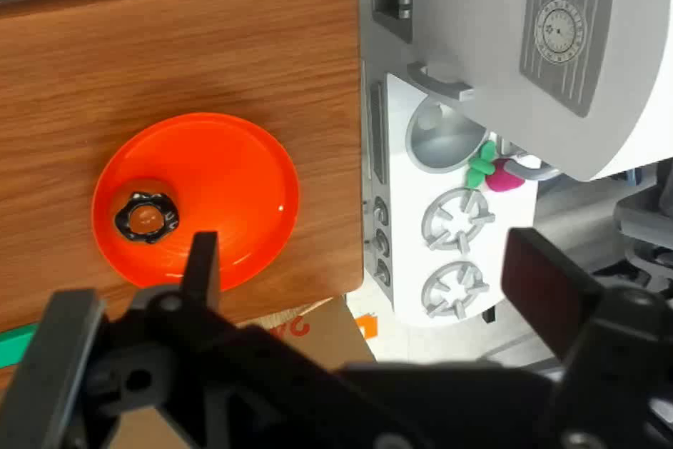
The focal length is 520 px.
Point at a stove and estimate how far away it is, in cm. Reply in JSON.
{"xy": [459, 257], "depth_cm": 108.6}
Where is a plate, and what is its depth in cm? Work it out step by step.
Pixel: (241, 170)
Endpoints: (92, 198), (298, 203)
Size in the image = sqrt((298 - 92)**2 + (203 - 198)**2) = 206 px
True size ~ 18.2 cm
Distance = focal length * true size / size in the image = 520 * 18.2 / 206 = 45.9 cm
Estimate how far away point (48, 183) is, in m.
0.432
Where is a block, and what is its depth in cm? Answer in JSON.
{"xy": [4, 348], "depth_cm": 48.8}
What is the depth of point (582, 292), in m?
0.124
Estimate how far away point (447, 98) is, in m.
0.663
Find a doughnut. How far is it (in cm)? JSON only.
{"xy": [145, 200], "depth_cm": 43.8}
